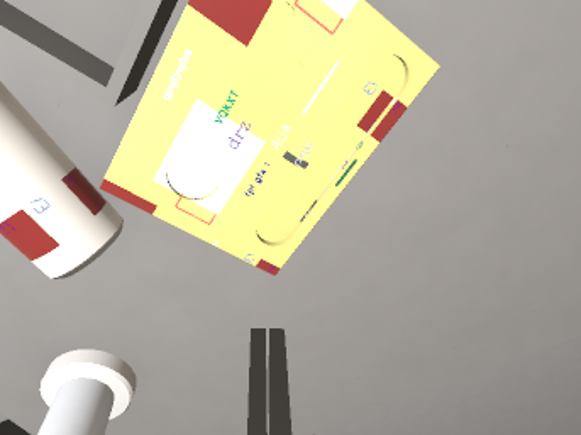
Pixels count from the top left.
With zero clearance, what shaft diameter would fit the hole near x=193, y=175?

About 3cm.

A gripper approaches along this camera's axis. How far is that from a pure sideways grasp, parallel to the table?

About 62°.

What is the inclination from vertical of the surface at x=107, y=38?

About 90°.

